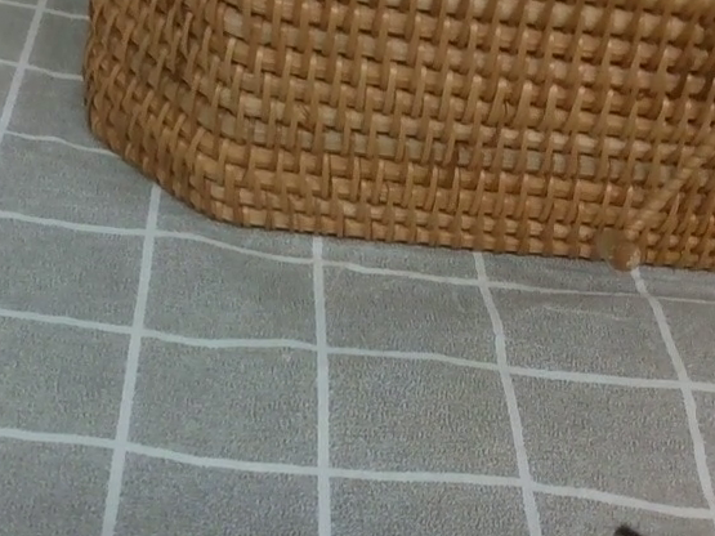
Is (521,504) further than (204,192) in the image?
No

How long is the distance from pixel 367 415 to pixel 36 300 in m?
0.089

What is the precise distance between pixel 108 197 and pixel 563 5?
13.3 cm

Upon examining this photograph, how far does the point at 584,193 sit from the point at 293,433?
114mm

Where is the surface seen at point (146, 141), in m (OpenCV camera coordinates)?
(-0.061, -0.037, 0.334)

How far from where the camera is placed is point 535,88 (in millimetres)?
312

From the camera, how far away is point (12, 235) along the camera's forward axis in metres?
0.310

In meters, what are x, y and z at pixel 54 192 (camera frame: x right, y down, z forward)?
(-0.086, -0.022, 0.327)

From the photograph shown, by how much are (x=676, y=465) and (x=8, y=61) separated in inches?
9.34

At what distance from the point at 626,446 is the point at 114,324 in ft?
0.434

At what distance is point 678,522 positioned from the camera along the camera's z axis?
0.280m

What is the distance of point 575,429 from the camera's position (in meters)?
0.297

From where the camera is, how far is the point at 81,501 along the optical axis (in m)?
0.247

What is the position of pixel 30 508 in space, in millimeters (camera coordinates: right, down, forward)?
(-70, 52, 243)

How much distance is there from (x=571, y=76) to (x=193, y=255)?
110 millimetres

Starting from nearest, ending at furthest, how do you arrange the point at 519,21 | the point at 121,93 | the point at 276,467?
1. the point at 276,467
2. the point at 519,21
3. the point at 121,93

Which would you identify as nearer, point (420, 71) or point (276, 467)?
point (276, 467)

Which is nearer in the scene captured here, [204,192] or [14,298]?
[14,298]

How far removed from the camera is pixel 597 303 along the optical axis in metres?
0.336

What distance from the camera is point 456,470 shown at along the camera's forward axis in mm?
278

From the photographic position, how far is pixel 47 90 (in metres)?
0.365

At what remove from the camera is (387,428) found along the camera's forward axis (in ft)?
0.930

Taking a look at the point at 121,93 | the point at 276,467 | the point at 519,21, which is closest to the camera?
the point at 276,467
